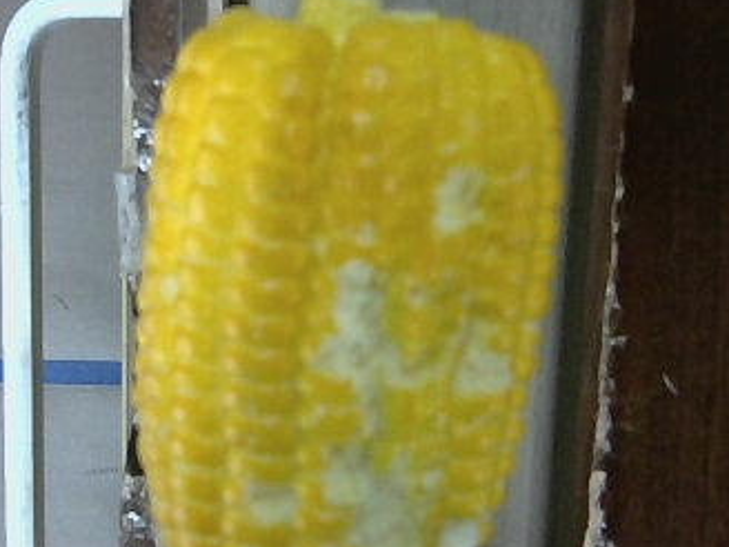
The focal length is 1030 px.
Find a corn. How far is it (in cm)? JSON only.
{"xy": [354, 225], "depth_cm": 11.2}
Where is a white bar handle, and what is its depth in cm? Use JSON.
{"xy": [52, 7], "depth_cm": 25.0}
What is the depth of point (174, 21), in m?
0.21
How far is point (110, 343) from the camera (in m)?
0.41
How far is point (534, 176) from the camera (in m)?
0.12
